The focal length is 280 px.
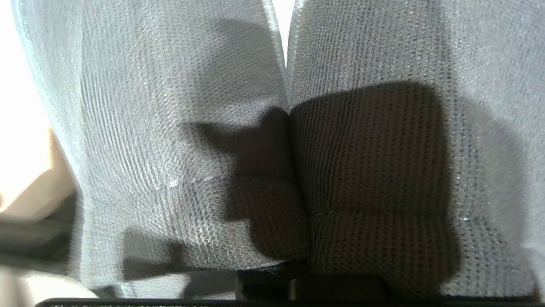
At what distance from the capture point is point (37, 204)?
0.523 metres

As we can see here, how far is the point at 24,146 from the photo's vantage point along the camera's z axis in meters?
0.495
